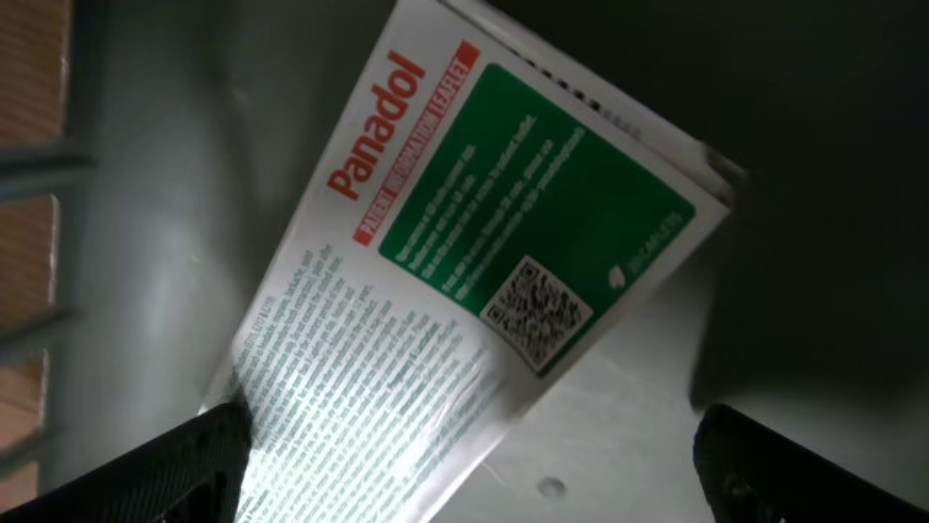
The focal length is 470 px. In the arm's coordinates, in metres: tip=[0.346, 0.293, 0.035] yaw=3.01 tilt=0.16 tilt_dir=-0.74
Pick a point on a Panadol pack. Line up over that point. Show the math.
Panadol pack: at (465, 249)
Spot straight below the gripper: (465, 420)
Offset right in the image ≈ 0.000 m
Offset up in the image ≈ 0.037 m
Image right, in the arm's axes = (cos(yaw), sin(yaw)) = (cos(3.01), sin(3.01)) = (-0.991, 0.131)
Image up, in the arm's axes = (-sin(yaw), cos(yaw)) = (-0.131, -0.991)
Move = offset right · image right + offset up · image up = 0.000 · (-0.991, 0.131) + 0.037 · (-0.131, -0.991) = (-0.005, -0.037) m
Target = tip + move = (0.346, 0.293) + (-0.005, -0.037) = (0.341, 0.256) m
Distance to move = √((-0.005)² + (-0.037)²) = 0.037 m
Already lined up (within 0.02 m)? 0.037 ≥ 0.02, so no
